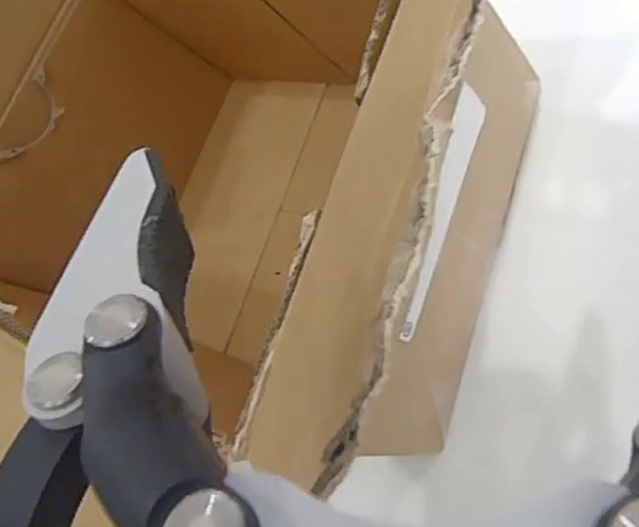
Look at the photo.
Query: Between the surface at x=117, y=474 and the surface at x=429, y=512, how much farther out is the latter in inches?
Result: About 10.7 inches.
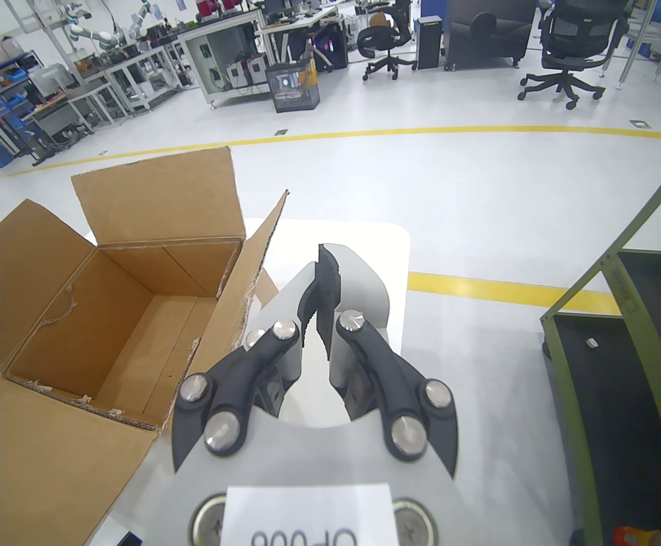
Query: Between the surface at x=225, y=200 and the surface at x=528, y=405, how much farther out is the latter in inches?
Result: About 17.0 inches.
